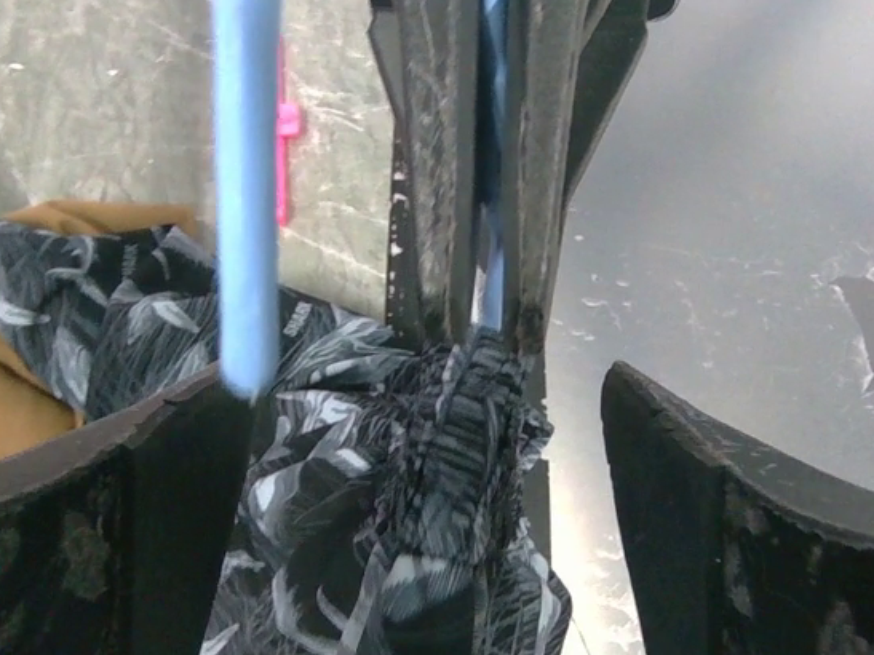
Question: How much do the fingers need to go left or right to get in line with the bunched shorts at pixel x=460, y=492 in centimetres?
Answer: That's 0.7 centimetres to the right.

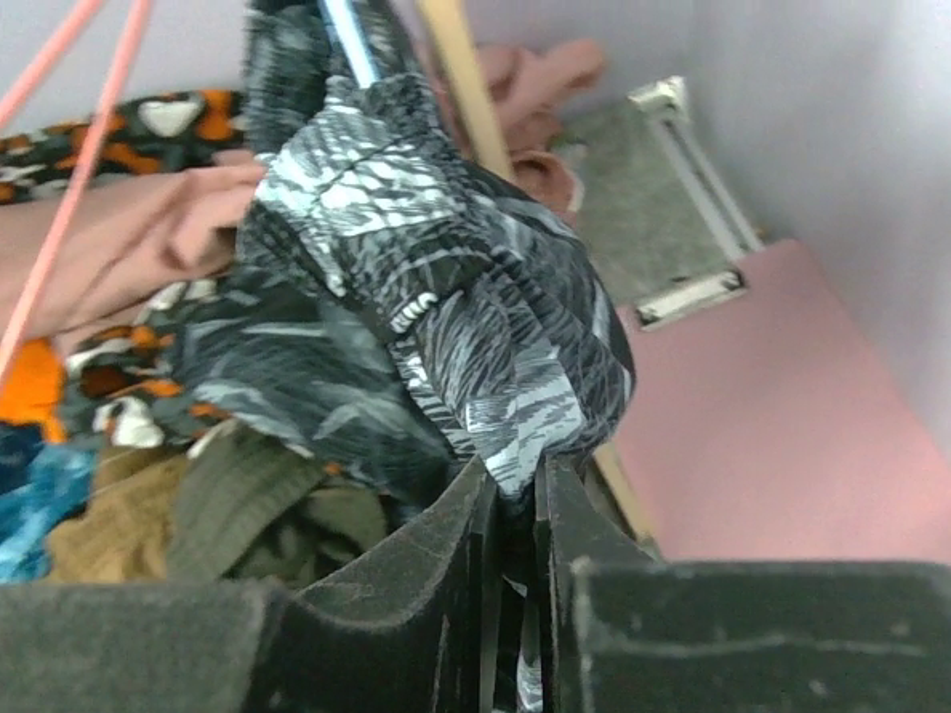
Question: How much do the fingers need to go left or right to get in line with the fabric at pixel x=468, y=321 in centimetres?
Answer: That's 1.1 centimetres to the left.

